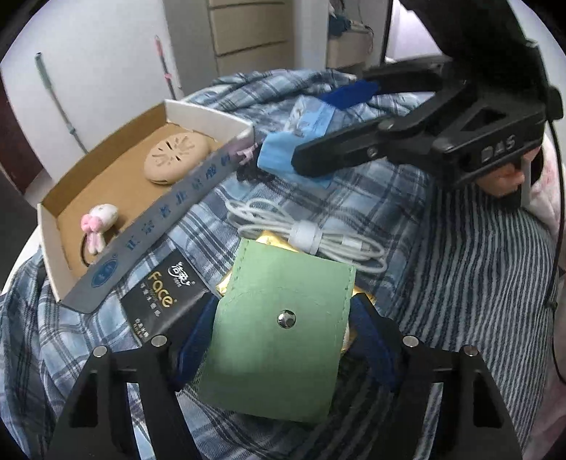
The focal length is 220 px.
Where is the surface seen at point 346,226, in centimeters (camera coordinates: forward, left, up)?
(17.6, -5.1, 0.3)

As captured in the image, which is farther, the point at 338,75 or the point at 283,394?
the point at 338,75

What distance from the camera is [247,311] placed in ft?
0.349

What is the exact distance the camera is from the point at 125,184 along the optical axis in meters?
0.216

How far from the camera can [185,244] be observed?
0.162m

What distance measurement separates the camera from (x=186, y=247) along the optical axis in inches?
6.29

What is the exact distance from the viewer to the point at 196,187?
0.185 m

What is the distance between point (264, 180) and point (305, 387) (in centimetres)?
17.3

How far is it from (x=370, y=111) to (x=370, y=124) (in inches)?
9.94

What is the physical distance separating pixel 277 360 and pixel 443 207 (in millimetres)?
175

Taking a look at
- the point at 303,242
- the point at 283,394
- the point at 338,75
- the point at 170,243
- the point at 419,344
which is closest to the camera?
the point at 419,344

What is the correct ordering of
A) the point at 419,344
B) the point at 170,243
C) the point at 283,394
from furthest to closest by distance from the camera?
1. the point at 170,243
2. the point at 283,394
3. the point at 419,344

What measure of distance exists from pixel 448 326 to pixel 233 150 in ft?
0.751

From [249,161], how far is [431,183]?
18.2 cm

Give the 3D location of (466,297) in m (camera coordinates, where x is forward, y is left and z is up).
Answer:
(0.114, -0.131, -0.047)

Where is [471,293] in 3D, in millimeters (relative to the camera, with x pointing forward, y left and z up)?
(114, -138, -45)

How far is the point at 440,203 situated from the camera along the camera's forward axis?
0.523ft

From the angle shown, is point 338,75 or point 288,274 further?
point 338,75

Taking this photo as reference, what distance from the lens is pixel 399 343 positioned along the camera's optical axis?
2.78 inches

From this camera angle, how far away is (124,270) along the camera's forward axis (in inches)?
6.01

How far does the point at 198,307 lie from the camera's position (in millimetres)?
96

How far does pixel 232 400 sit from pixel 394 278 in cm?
13.2

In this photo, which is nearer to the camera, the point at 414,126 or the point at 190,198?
the point at 414,126
